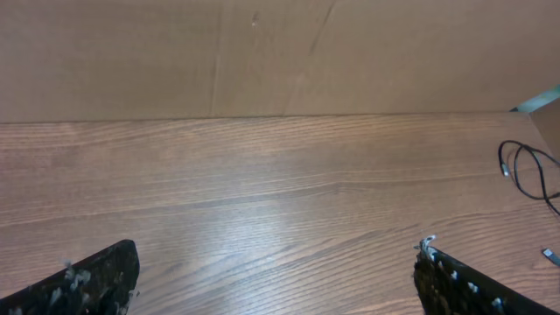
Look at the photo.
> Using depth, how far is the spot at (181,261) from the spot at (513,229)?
69.0 centimeters
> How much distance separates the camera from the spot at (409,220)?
56.6 centimeters
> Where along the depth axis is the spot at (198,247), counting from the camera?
45.1 centimeters
